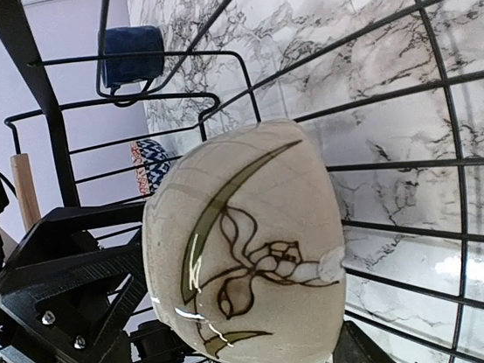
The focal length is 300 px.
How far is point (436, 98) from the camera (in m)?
0.096
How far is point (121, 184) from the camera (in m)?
0.649
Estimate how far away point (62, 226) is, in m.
0.162
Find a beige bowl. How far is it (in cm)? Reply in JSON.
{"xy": [245, 251], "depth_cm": 8.9}
